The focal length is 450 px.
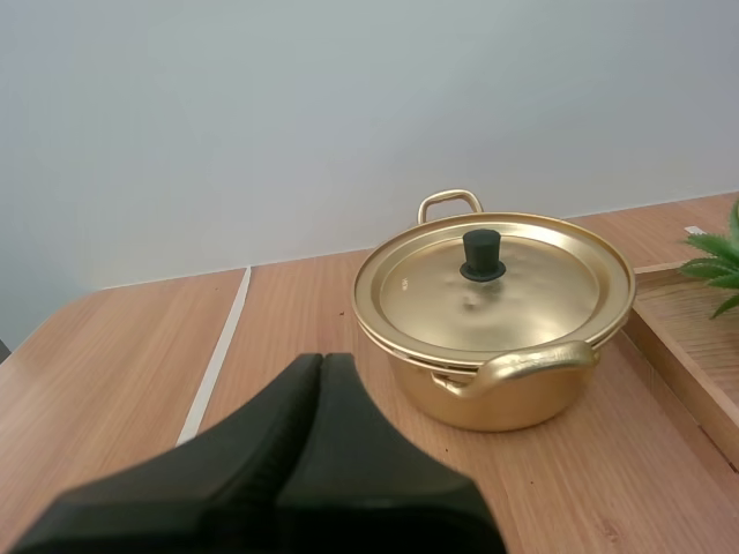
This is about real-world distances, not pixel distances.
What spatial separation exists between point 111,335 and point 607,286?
1.435 ft

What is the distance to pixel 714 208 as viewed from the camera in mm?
461

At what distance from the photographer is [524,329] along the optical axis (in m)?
0.242

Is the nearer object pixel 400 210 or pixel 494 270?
pixel 494 270

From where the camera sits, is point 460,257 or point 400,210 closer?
point 460,257

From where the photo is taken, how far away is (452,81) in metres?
0.419

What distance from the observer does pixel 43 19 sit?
0.382 metres

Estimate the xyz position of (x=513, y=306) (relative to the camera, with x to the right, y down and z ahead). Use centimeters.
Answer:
(7.7, 1.8, 25.6)

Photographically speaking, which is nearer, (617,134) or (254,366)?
(254,366)

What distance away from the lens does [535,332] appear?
239 millimetres

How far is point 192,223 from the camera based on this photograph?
19.18 inches

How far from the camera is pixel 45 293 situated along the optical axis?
52.7 cm

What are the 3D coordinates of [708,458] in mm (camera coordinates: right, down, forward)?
(177, 98, 238)

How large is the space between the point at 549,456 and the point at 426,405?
0.245ft

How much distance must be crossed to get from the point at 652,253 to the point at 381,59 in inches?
12.07

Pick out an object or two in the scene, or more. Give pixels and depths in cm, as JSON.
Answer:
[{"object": "black knob", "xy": [483, 255], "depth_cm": 27.2}]

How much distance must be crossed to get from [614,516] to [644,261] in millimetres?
256

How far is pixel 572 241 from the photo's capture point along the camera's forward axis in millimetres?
308
